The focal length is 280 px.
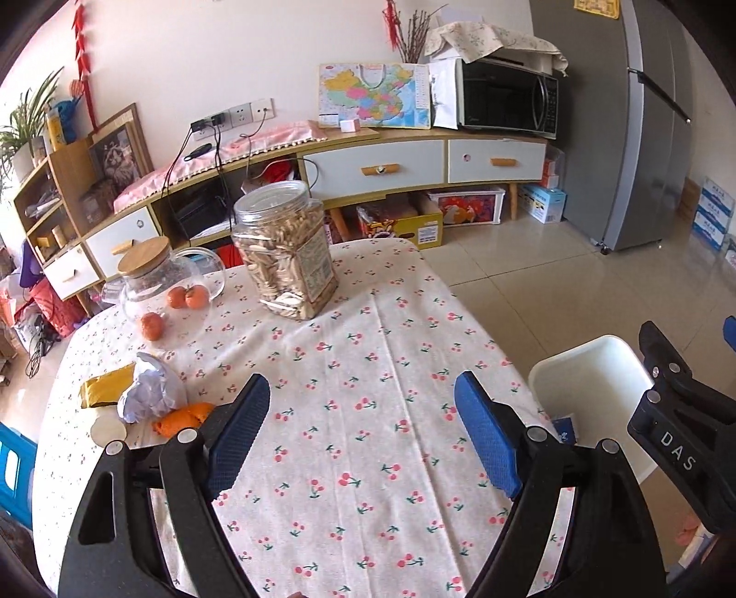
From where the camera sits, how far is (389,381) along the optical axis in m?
0.27

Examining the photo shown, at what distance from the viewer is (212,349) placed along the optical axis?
12.64 inches

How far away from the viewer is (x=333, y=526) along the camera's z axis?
0.17 metres

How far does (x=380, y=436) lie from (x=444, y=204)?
99.0 centimetres

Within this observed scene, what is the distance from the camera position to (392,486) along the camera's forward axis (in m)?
0.19

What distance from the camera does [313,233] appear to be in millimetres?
306

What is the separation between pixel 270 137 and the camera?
2.482ft

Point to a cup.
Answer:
[108, 430]

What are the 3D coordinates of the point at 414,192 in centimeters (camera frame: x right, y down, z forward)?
(21.3, -46.2, 109.6)

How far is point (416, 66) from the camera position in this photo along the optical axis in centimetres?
77.3

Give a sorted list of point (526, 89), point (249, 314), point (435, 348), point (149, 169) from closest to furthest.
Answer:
1. point (435, 348)
2. point (249, 314)
3. point (526, 89)
4. point (149, 169)

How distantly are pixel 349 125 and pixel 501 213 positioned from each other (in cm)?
74.1

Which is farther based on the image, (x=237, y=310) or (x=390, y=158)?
(x=390, y=158)

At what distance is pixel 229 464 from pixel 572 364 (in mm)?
433

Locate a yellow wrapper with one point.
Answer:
(108,384)

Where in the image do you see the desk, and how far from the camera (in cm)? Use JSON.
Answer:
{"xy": [368, 350], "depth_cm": 30.1}

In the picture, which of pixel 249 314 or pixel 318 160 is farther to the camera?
pixel 318 160

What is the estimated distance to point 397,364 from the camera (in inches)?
11.15

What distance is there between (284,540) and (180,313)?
0.35m

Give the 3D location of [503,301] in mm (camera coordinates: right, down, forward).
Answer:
(415, -9, 765)
